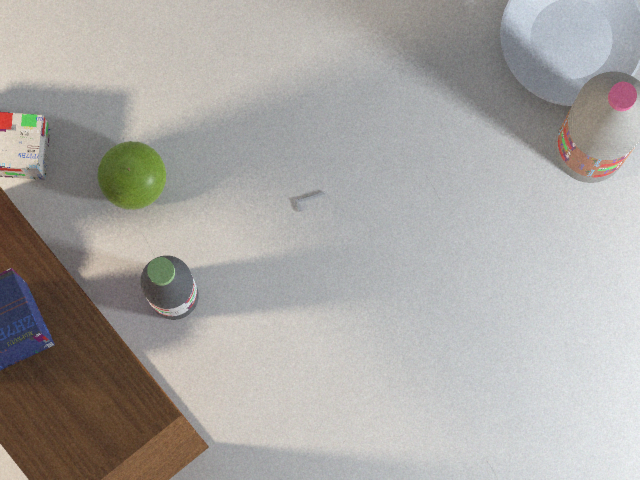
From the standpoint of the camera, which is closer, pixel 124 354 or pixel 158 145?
pixel 124 354

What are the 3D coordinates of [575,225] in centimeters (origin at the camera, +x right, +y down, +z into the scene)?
(31.3, -1.8, 277.7)

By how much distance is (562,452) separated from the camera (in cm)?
273.7

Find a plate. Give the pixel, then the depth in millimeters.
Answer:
(569, 43), 2806 millimeters

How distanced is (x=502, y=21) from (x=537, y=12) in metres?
0.052

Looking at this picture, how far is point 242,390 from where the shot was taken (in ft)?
9.017

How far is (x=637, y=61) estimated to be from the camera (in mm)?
2783

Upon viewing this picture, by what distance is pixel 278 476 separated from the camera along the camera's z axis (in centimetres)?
273.3

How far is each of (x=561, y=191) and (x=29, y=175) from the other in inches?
25.60

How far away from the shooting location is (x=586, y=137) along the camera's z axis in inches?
100.92

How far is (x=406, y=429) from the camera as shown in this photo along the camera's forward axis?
8.994ft

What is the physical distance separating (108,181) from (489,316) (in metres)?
0.490

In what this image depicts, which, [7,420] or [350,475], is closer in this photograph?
[7,420]

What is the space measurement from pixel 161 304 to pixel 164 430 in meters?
0.435

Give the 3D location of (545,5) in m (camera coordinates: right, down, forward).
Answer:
(0.280, -0.291, 2.813)

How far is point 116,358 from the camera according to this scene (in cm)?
219.7

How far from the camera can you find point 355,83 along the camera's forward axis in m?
2.803
